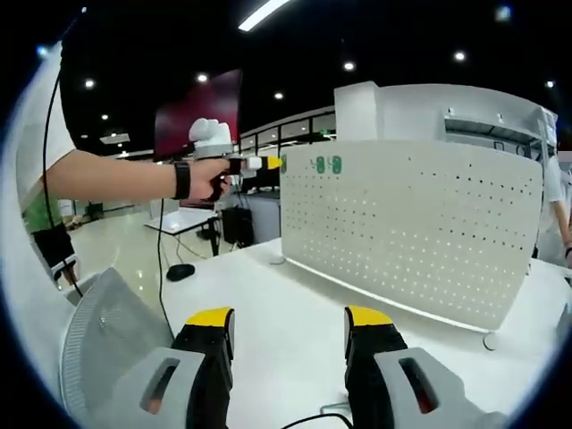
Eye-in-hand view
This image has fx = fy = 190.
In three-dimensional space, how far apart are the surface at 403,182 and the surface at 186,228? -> I'd say 74.3 centimeters.
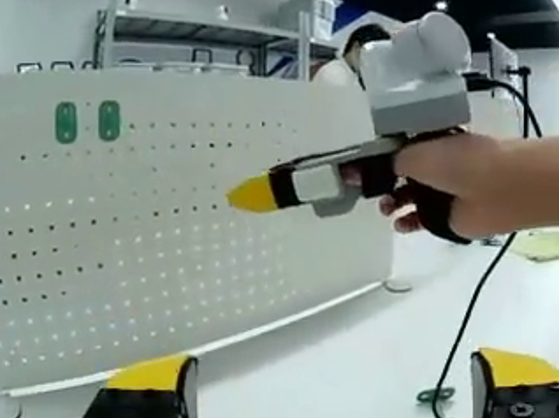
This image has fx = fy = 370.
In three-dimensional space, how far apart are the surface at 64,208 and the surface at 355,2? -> I'd say 442.4 centimeters.
